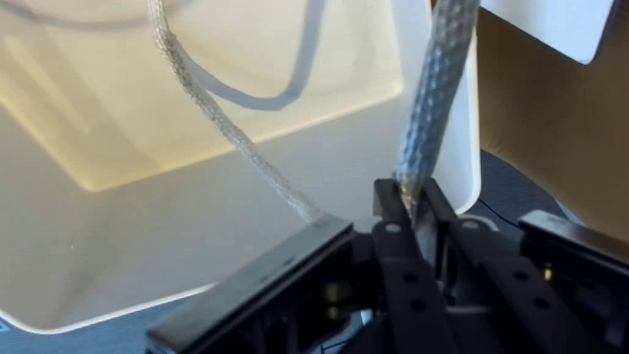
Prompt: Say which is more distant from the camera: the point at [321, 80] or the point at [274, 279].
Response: The point at [321, 80]

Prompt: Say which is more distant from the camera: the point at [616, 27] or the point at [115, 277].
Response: The point at [115, 277]

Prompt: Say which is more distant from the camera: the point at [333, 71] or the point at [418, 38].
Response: The point at [333, 71]

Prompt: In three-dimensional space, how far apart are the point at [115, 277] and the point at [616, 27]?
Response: About 16.3 inches

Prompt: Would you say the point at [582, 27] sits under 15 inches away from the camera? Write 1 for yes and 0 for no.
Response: 1

